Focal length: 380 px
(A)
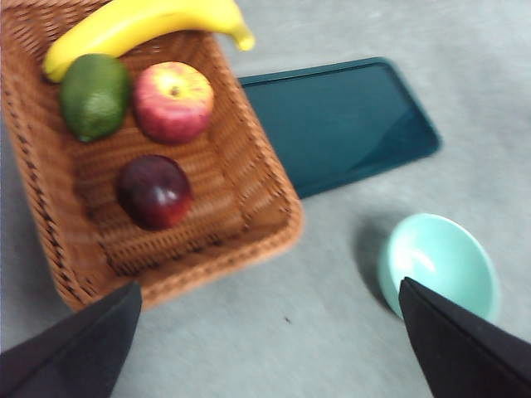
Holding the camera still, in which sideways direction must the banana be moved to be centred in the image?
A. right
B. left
A
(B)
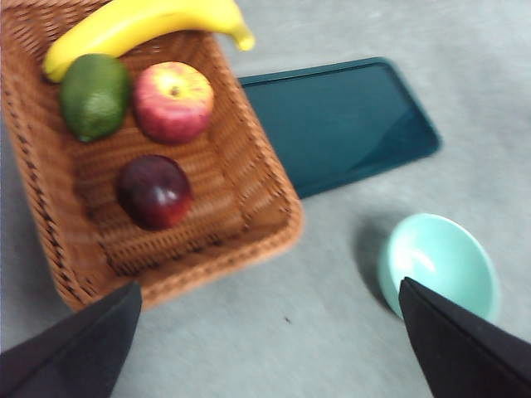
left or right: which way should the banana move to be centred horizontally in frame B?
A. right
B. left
A
